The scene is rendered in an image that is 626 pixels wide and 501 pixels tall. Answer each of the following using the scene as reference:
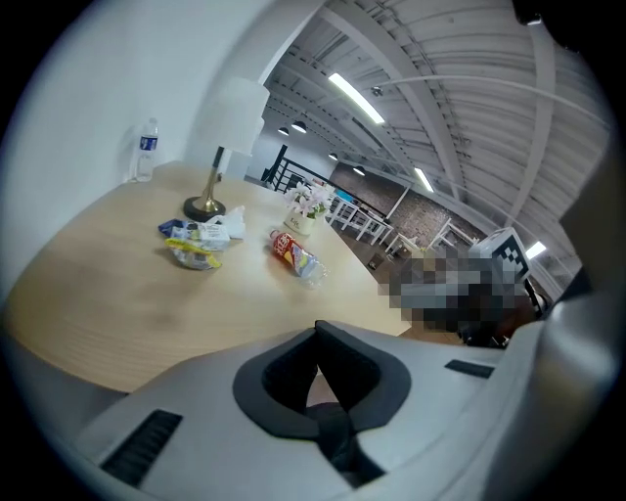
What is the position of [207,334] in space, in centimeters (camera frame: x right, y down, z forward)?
(-15.6, 12.5, 17.0)

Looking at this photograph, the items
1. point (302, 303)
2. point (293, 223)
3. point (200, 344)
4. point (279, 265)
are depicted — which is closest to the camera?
point (200, 344)

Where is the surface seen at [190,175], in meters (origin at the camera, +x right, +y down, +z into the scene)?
(-0.580, -0.343, 0.527)

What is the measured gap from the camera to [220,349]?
0.163m

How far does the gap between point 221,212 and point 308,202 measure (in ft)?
0.944

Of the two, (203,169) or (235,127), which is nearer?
(235,127)

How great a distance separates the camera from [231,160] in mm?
1410

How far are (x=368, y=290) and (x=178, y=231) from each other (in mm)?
565

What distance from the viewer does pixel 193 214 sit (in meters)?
0.330

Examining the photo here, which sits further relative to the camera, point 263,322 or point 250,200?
point 250,200

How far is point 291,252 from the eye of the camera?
1.245ft

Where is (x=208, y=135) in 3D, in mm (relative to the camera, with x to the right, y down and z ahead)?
(-231, -249, 234)

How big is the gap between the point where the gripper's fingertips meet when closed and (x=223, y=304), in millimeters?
202

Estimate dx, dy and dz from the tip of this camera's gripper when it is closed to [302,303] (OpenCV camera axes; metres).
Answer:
(-0.034, 0.069, 0.206)

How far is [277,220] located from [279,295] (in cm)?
37.6

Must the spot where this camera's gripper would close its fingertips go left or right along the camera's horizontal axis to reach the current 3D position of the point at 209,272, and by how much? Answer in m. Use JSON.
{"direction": "left", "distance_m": 0.214}

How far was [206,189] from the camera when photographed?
0.350 m

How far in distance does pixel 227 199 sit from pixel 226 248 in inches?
12.47

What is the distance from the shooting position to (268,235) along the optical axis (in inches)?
18.76

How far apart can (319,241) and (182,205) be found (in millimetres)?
524

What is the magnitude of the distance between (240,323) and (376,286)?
1.672 feet

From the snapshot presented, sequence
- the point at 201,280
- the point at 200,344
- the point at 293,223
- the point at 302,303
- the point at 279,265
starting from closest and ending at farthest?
1. the point at 200,344
2. the point at 201,280
3. the point at 302,303
4. the point at 279,265
5. the point at 293,223

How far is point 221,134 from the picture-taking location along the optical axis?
9.65 inches

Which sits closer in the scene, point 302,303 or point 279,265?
point 302,303

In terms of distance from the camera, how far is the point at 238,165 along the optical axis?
1493 mm

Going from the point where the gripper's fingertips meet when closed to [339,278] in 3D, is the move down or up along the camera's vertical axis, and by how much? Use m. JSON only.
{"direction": "down", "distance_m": 0.045}

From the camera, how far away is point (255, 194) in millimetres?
726
